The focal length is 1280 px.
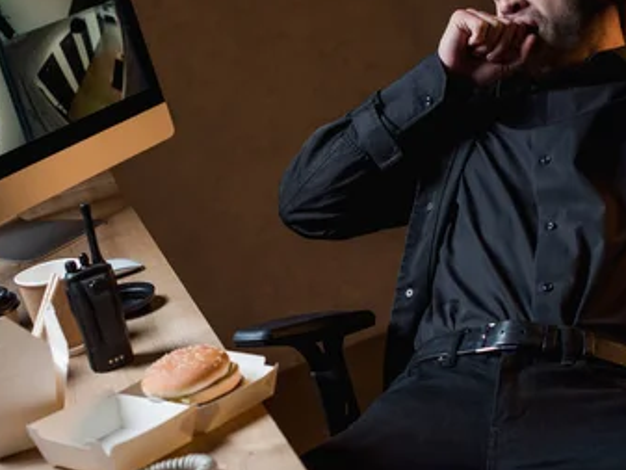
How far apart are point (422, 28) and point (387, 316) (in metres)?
0.86

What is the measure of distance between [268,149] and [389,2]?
21.3 inches

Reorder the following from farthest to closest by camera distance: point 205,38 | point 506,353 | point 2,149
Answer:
point 205,38, point 2,149, point 506,353

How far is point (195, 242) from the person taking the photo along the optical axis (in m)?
3.57

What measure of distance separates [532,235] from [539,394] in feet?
1.05

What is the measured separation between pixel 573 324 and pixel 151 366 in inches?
27.4

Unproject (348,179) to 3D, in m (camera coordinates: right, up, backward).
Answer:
(0.06, 0.10, -2.27)

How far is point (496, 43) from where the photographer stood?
2223 millimetres

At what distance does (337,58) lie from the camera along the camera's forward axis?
360 centimetres

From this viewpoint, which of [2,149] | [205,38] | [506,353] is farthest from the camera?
[205,38]

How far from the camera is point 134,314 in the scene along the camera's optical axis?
203 centimetres

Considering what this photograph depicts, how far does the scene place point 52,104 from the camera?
2.43 meters

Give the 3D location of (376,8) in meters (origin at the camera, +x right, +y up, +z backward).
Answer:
(0.18, 0.64, -3.60)

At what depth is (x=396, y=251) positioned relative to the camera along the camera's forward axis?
381 cm

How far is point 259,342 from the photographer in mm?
1955

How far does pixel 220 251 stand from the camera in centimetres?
360

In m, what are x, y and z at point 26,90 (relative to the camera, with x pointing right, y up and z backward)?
(-0.53, 0.27, -2.38)

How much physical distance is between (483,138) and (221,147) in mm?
1420

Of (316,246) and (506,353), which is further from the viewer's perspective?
(316,246)

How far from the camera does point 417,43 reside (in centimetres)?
367

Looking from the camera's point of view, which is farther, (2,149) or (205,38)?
(205,38)

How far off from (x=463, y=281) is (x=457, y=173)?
0.65 ft

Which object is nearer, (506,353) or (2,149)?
(506,353)
